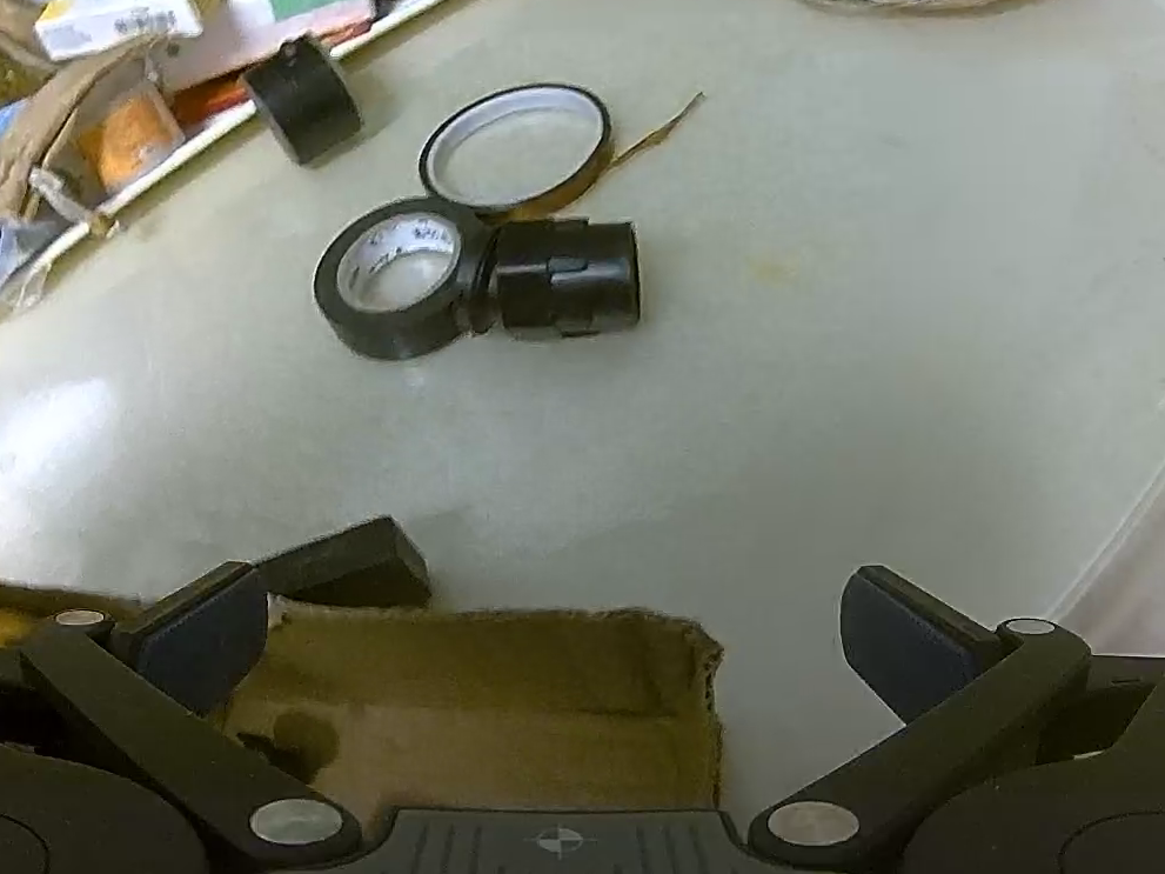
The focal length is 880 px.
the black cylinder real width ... 4.2 cm
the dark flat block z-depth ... 25.3 cm
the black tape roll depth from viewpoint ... 36.3 cm
